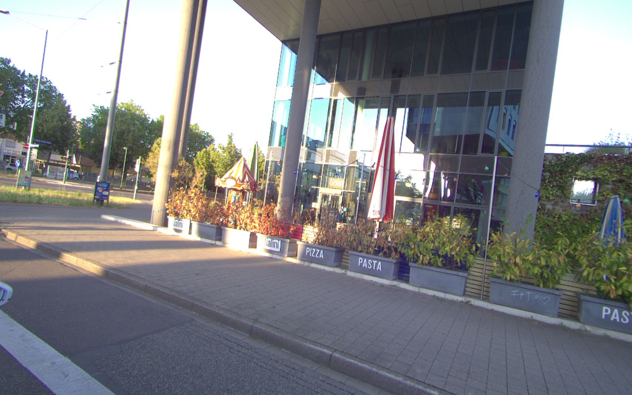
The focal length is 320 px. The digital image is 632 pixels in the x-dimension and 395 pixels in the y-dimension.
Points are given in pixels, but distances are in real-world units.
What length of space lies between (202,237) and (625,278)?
8.96m

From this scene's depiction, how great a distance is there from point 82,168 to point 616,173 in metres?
91.2

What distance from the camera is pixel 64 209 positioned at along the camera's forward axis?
540 inches

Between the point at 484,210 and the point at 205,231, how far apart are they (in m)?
11.0

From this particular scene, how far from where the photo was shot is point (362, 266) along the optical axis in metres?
6.70

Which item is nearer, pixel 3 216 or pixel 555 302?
pixel 555 302

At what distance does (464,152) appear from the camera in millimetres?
14001

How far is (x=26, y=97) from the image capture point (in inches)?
2150

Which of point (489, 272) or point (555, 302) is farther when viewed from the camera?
point (489, 272)

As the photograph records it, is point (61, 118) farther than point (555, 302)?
Yes

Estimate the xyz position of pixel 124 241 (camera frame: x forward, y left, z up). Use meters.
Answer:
(7.78, 4.62, -0.81)

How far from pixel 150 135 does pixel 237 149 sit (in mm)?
48036

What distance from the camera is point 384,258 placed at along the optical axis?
6.52m

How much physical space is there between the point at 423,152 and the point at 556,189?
7.51 metres

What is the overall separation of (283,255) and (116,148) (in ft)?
201

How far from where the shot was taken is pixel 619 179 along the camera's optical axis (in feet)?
49.9

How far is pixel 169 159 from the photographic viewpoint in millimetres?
11435

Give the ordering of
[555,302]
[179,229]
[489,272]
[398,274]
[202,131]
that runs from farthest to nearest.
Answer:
[202,131] → [179,229] → [398,274] → [489,272] → [555,302]

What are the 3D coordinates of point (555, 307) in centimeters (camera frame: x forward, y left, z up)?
(513, -375, -155)

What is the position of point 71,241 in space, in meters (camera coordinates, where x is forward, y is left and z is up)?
(7.11, 5.39, -0.74)

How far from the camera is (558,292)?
547 cm

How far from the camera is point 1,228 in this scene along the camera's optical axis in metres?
7.59

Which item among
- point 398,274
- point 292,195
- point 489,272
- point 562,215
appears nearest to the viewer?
point 489,272
